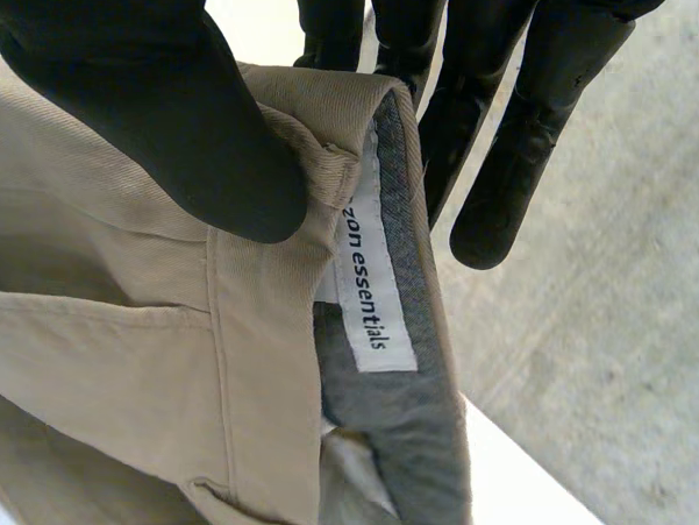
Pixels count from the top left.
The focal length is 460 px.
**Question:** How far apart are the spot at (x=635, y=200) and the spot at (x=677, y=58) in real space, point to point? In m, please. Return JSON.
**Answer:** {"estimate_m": 0.179}

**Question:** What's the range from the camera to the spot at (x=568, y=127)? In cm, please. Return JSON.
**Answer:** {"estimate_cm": 63.1}

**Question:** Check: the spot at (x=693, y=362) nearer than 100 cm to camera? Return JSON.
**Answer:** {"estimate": true}

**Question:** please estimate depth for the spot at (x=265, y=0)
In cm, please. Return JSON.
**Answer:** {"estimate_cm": 79.7}

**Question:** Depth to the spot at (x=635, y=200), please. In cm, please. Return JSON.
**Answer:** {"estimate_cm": 57.7}

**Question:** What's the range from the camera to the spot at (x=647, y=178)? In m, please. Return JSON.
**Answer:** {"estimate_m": 0.572}

